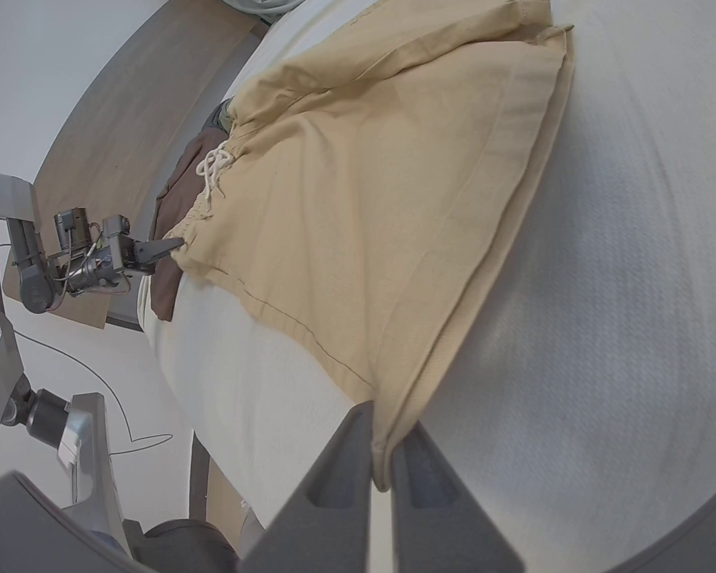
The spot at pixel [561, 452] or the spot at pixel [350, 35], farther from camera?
the spot at pixel [350, 35]

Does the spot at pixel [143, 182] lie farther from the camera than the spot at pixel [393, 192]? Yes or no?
yes

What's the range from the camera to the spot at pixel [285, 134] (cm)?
about 23.1 centimeters

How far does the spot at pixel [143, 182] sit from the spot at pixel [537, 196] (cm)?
about 107.0 centimeters

